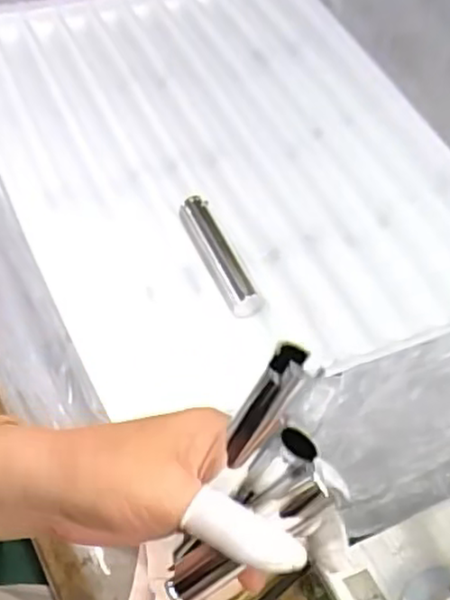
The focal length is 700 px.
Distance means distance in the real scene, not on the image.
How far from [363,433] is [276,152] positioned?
10.29 inches

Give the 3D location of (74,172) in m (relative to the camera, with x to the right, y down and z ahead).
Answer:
(-0.106, -0.085, 0.508)

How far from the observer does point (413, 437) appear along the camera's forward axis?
0.40 metres

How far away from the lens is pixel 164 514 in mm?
257

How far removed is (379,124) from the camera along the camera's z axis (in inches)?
22.21

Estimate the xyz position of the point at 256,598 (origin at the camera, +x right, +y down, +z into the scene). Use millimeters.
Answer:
(18, 165, 365)

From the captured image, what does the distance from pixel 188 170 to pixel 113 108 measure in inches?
3.36

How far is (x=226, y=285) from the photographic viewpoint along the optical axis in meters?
0.46

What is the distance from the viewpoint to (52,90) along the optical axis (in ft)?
1.85

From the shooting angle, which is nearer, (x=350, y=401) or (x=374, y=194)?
(x=350, y=401)

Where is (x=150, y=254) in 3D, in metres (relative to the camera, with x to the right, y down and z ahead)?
(-0.051, -0.028, 0.486)

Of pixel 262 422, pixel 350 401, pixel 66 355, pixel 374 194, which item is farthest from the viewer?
pixel 374 194

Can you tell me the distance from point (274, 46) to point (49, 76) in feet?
0.66

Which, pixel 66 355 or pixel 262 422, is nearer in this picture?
pixel 262 422

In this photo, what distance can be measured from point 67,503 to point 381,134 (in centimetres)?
39.3

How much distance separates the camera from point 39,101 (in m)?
0.55

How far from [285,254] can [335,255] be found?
0.122 feet

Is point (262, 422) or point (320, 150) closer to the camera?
point (262, 422)

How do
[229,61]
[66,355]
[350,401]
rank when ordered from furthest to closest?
[229,61], [66,355], [350,401]

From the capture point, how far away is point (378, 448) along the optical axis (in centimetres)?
40.1

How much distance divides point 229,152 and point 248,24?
179mm

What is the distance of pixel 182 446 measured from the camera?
0.28 metres

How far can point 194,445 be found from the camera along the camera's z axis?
0.28m
